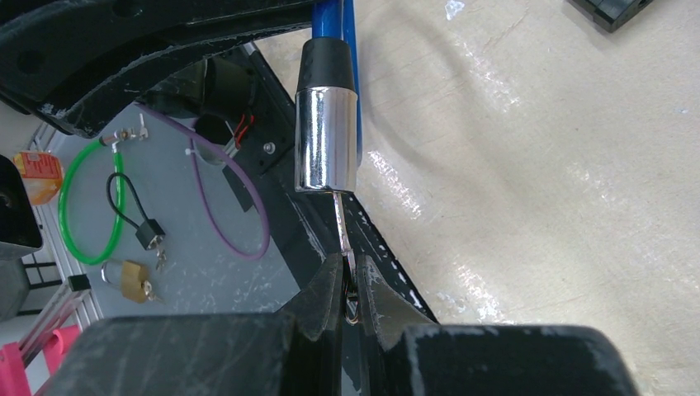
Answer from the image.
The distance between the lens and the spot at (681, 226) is 9.6 in.
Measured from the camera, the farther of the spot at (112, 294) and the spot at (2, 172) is the spot at (112, 294).
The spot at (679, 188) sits 9.6 in from the camera.
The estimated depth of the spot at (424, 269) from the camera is 13.1 in.
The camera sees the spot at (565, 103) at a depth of 10.8 in.
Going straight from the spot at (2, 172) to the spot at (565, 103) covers 13.1 in.
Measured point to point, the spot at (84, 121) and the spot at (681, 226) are 13.7 in apart.
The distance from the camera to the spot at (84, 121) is 5.3 in.
